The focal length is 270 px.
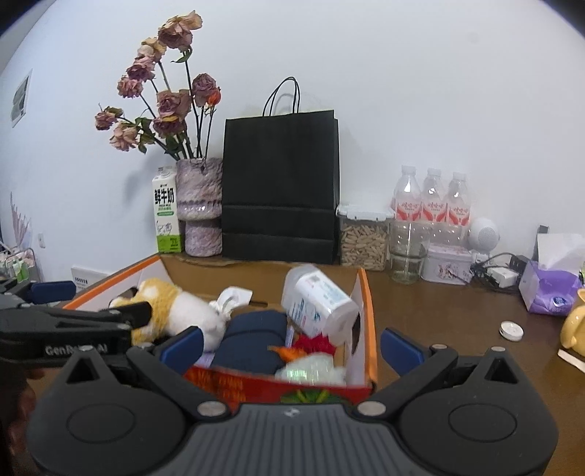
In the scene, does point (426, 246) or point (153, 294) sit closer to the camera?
point (153, 294)

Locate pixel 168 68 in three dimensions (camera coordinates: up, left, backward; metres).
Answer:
(0.611, 0.390, -0.620)

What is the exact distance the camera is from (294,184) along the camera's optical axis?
53.9cm

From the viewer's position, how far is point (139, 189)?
2.550 ft

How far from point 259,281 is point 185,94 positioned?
1.386ft

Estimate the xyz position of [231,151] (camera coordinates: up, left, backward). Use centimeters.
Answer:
(24.8, 13.5, -55.5)

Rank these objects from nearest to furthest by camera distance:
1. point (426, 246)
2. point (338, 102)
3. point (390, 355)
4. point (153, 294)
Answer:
point (390, 355) < point (153, 294) < point (426, 246) < point (338, 102)

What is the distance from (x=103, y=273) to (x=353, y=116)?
1095 mm

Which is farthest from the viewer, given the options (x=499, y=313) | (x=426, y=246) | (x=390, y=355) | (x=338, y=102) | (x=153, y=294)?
(x=338, y=102)

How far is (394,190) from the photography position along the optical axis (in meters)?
0.571

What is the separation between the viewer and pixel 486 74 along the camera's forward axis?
16.51 inches

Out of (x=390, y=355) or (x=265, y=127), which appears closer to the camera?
(x=390, y=355)

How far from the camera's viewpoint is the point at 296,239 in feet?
1.860

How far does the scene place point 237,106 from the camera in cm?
61.8

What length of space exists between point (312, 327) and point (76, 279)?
1.324 m

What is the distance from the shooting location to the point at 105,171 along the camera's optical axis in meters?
0.799

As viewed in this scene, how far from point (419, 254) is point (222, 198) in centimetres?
43.9

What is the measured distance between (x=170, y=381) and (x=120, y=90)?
721mm

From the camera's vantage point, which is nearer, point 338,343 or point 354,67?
point 338,343

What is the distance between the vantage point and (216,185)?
0.605 meters

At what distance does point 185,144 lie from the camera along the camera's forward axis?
550 millimetres

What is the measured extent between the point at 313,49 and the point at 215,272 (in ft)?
1.914

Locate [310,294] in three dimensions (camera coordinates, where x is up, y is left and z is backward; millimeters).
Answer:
(-31, -18, -285)
